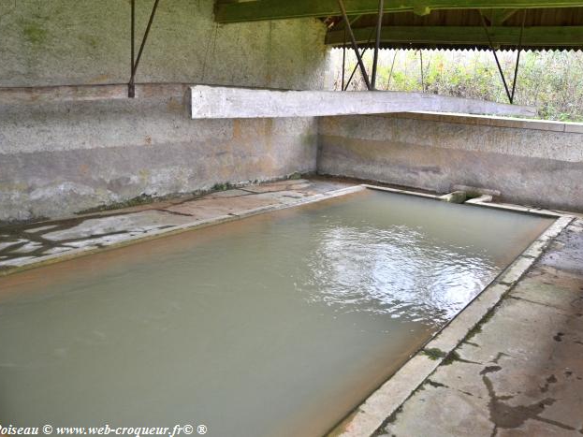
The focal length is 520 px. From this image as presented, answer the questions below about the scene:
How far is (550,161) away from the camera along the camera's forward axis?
8405 mm

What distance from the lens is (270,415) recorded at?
3.02 meters

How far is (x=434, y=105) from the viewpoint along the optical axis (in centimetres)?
667

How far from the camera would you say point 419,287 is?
5.01 metres

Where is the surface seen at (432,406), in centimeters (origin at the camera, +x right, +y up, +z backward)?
(82, -109, -301)

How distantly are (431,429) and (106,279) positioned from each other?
10.6 feet

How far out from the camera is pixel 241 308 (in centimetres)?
440

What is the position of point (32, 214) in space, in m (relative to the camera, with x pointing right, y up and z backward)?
(-3.20, 0.05, -6.48)

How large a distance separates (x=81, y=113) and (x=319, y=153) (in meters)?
5.33

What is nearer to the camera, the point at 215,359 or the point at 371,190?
the point at 215,359

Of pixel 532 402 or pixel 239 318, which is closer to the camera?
pixel 532 402

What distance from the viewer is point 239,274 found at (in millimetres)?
5118

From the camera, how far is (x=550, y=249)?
6.22 metres

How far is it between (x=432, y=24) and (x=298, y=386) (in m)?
8.12

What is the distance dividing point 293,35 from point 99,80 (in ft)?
13.6

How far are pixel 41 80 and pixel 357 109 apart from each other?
382 cm

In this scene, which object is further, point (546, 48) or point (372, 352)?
point (546, 48)

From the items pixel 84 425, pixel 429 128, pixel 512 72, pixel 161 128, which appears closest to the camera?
pixel 84 425

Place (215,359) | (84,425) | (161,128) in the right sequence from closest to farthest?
(84,425), (215,359), (161,128)

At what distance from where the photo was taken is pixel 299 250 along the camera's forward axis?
233 inches

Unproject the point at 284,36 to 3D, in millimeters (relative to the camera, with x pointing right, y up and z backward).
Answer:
(-119, 3324, -9495)

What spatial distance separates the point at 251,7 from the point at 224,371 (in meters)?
5.96

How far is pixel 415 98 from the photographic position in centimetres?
629
